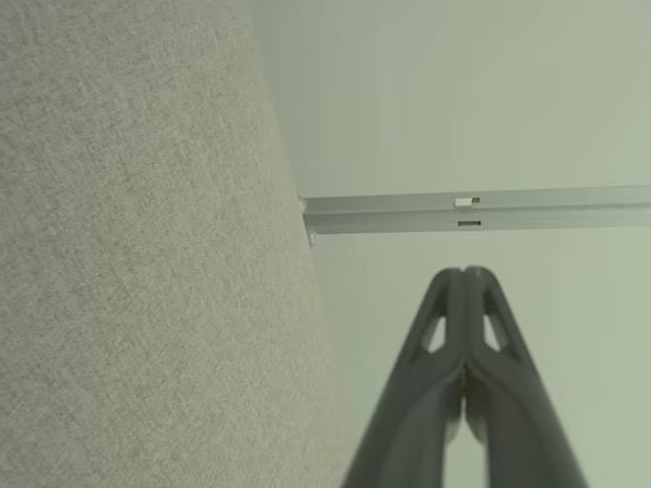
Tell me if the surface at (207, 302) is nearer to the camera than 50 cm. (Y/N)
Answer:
Y
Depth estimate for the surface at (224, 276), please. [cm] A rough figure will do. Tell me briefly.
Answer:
The z-distance from the camera to the surface at (224, 276) is 29 cm.
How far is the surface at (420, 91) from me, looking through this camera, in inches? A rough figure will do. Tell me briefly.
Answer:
The surface at (420, 91) has a depth from the camera of 25 in.
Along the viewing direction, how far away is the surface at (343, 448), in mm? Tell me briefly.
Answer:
The surface at (343, 448) appears at a camera distance of 465 mm.
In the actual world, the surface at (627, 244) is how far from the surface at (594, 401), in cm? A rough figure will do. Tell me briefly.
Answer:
Straight-line distance, the surface at (627, 244) to the surface at (594, 401): 34 cm.
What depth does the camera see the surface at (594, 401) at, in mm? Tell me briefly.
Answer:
The surface at (594, 401) appears at a camera distance of 876 mm.
